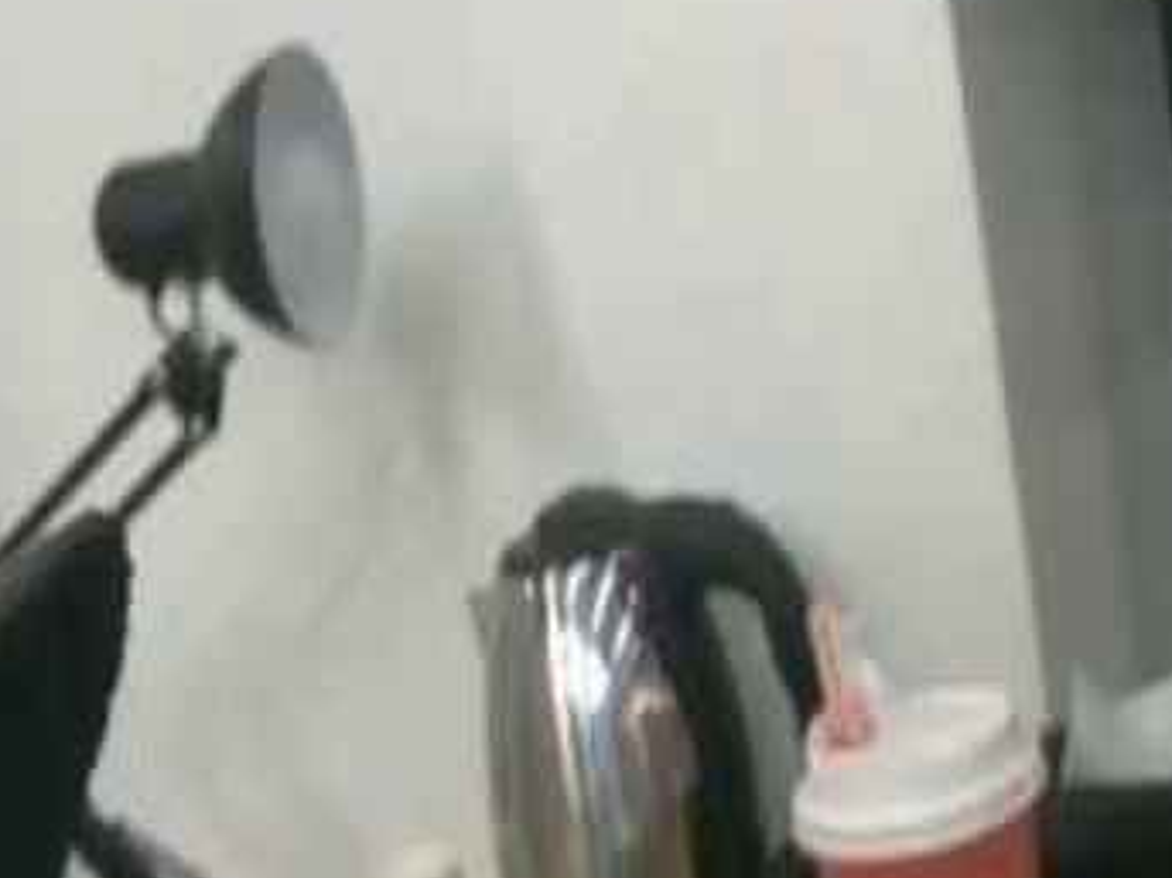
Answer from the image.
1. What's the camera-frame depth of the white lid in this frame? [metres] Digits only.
0.558
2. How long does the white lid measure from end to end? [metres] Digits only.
0.082
